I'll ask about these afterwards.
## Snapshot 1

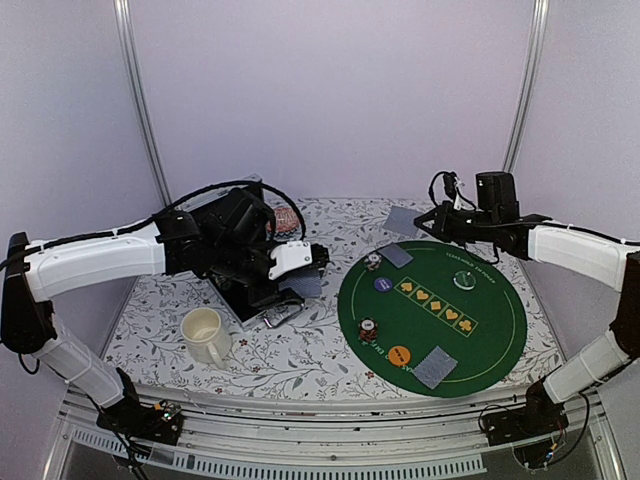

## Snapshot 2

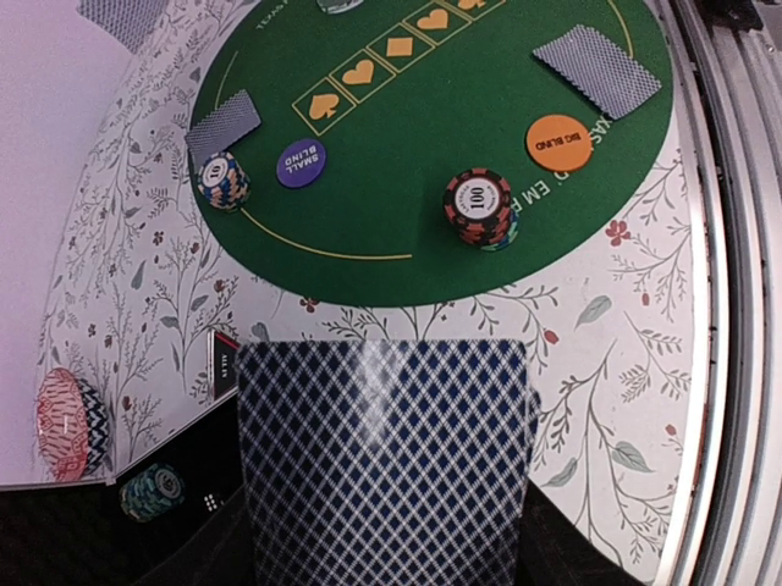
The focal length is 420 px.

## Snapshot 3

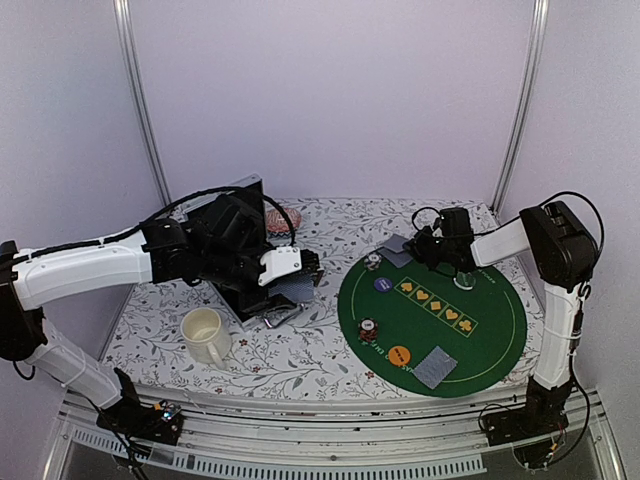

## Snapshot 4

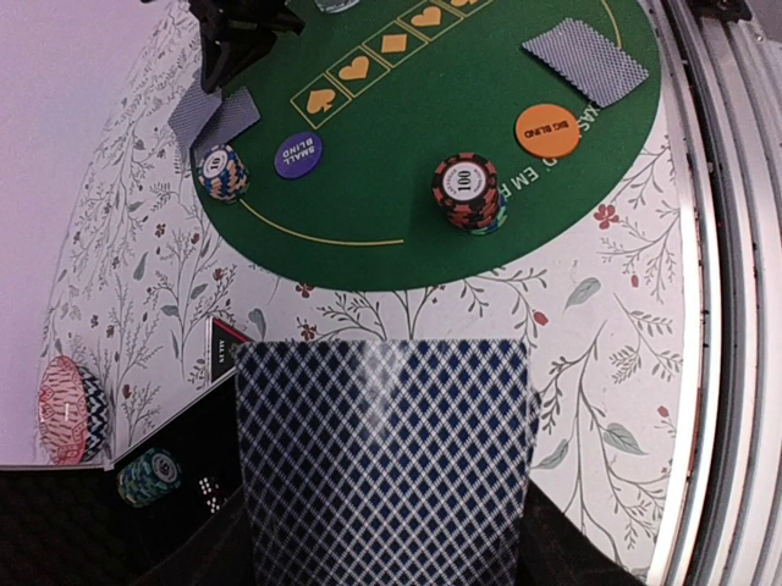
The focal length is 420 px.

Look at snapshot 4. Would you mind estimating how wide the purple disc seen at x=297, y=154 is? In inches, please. About 1.8in
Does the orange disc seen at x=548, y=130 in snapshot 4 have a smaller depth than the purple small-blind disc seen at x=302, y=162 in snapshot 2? Yes
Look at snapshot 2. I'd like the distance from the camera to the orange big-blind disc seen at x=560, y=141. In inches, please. About 10.7in
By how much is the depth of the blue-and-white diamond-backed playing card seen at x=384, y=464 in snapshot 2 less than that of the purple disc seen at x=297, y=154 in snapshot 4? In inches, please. 10.6in
